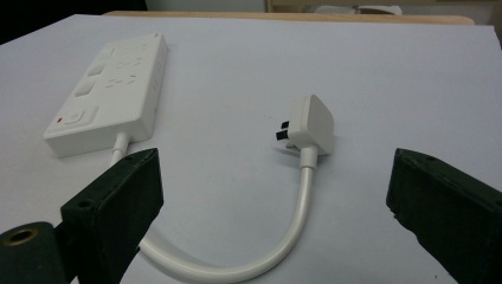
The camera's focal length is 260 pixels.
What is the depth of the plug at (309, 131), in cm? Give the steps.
Physical size: about 3.9 cm
Endpoints: (292, 112), (329, 153)
Apparent size = sqrt((329 - 292)^2 + (153 - 112)^2) = 55 px
Depth = focal length * physical size / apparent size = 260 * 3.9 / 55 = 18.4 cm
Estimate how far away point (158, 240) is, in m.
0.160
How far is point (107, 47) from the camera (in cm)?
35.6
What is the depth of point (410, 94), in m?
0.234
